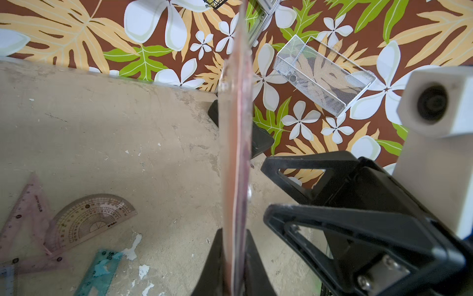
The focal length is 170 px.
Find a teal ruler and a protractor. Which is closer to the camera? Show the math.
Teal ruler: pixel (100, 271), depth ≈ 20.3 cm
Protractor: pixel (91, 217), depth ≈ 23.0 cm
Compare the depths: 20.3 < 23.0
Closer to the camera: teal ruler
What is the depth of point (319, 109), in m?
0.62
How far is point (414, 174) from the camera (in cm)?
11.4
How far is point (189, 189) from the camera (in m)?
0.36
